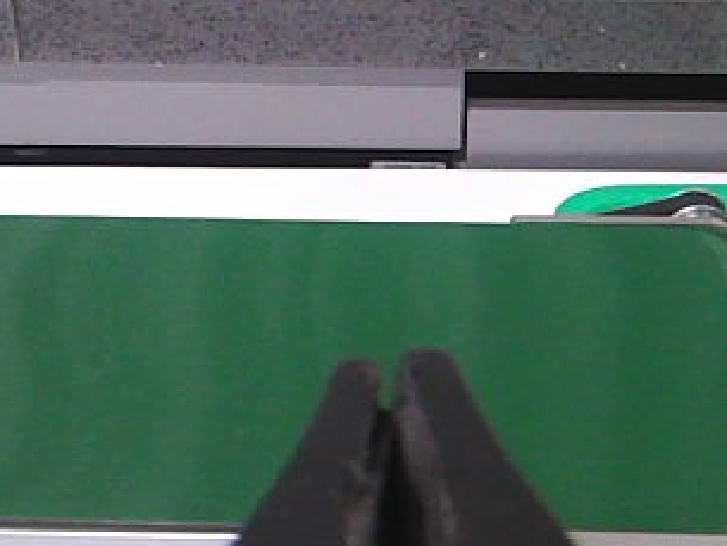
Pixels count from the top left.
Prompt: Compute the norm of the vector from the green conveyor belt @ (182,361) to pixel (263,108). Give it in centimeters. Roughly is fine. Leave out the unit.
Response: 27

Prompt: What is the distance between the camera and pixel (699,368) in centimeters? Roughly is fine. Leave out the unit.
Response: 34

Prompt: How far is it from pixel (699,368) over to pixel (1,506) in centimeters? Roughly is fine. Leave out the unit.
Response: 19

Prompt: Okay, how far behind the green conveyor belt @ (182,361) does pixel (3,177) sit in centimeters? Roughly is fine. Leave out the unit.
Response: 25

